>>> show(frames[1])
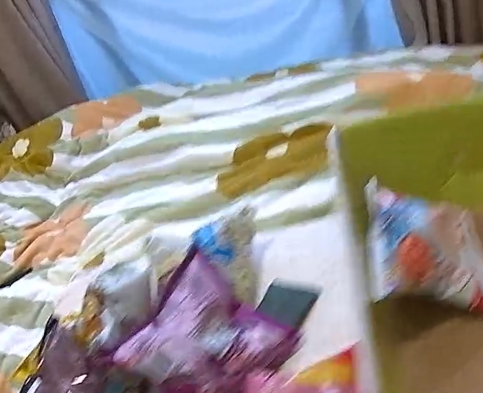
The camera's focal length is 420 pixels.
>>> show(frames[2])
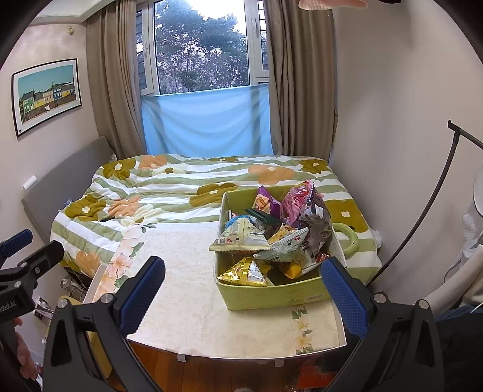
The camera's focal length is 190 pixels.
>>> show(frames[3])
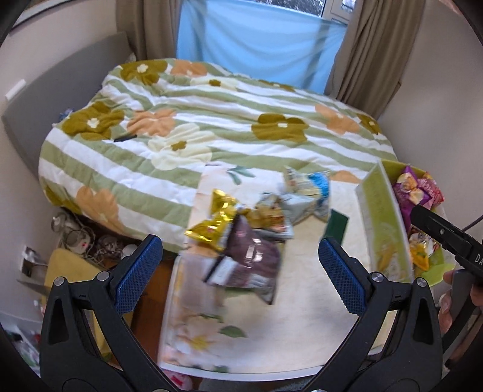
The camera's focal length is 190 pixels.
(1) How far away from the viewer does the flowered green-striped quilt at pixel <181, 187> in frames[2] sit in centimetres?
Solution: By my estimate, the flowered green-striped quilt at pixel <181, 187> in frames[2] is 113.9cm from the camera.
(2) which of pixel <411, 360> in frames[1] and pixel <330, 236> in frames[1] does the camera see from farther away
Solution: Between pixel <330, 236> in frames[1] and pixel <411, 360> in frames[1], the one that lies farther from the camera is pixel <330, 236> in frames[1].
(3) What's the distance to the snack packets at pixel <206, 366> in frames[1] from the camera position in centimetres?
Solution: From where the picture was taken, the snack packets at pixel <206, 366> in frames[1] is about 30.9cm away.
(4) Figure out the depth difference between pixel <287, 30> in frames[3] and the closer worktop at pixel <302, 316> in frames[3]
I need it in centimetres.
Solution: Along the optical axis, pixel <287, 30> in frames[3] is offset behind the worktop at pixel <302, 316> in frames[3] by 71.8cm.
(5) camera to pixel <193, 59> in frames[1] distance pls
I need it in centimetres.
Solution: Pixel <193, 59> in frames[1] appears at a camera distance of 160.8cm.
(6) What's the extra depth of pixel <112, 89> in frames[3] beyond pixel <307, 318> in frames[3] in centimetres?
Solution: Subtracting the depth of pixel <307, 318> in frames[3] from that of pixel <112, 89> in frames[3] gives 47.1cm.
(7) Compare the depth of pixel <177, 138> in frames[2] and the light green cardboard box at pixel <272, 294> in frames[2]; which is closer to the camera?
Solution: From the camera's viewpoint, the closer of pixel <177, 138> in frames[2] and the light green cardboard box at pixel <272, 294> in frames[2] is the light green cardboard box at pixel <272, 294> in frames[2].
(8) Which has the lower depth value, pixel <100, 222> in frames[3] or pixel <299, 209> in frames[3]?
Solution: Comparing pixel <100, 222> in frames[3] with pixel <299, 209> in frames[3], the nearer to the camera is pixel <299, 209> in frames[3].
